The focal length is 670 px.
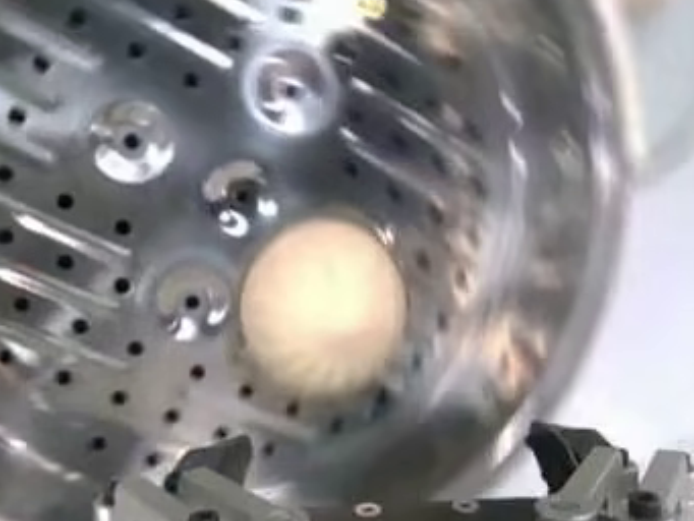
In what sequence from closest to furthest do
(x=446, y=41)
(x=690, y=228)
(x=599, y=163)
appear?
(x=599, y=163) < (x=446, y=41) < (x=690, y=228)

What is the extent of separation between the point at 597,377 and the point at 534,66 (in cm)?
34.9

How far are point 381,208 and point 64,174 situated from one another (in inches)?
5.36

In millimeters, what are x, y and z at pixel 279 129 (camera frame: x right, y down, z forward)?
(-29, -57, 295)

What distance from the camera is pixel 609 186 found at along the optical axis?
269mm

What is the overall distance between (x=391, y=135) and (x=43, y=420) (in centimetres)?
19.6

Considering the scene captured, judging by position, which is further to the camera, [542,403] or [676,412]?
[676,412]

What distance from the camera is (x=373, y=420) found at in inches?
12.12

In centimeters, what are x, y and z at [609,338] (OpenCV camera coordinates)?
(21.9, 6.5, 55.1)

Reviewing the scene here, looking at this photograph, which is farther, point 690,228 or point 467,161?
point 690,228

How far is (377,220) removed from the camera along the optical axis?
312 millimetres

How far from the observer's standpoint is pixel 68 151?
0.891 feet

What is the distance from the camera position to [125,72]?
0.28m

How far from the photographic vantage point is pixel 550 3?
0.848ft

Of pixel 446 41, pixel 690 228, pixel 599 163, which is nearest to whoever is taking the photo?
pixel 599 163

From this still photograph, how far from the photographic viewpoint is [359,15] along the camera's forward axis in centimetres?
30.0

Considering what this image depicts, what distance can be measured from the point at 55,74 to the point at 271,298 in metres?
0.12

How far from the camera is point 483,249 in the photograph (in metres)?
0.32

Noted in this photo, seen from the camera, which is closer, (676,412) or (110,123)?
(110,123)

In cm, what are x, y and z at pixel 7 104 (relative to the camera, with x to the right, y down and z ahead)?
(-13.2, -6.0, 26.3)

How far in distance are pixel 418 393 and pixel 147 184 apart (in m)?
0.15

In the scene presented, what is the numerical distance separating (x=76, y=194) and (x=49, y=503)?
0.12 meters

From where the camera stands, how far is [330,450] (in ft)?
1.02
